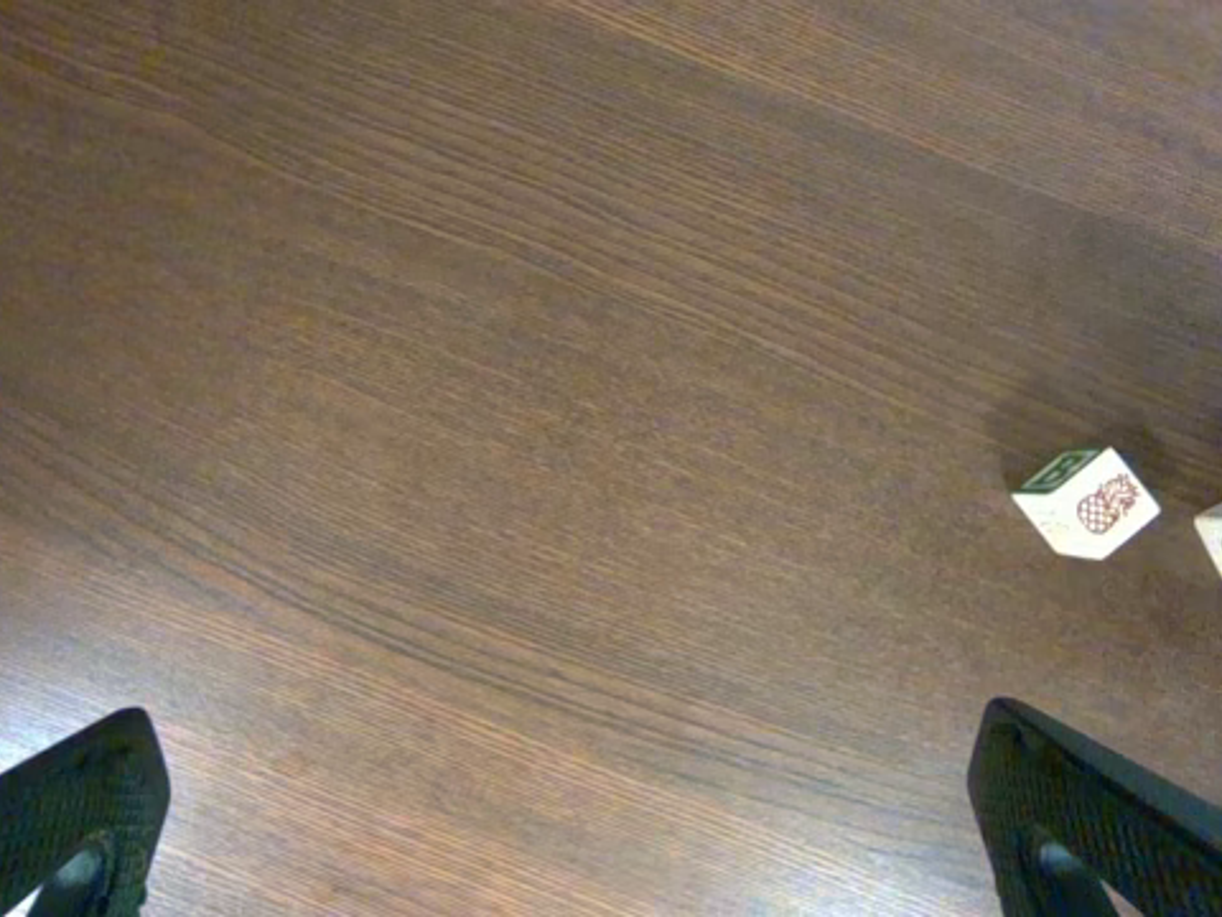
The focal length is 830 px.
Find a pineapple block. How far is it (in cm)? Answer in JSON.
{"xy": [1085, 500], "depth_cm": 30.2}
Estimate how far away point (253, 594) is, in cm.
33.0
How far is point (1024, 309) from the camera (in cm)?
33.6
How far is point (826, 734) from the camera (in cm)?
32.8
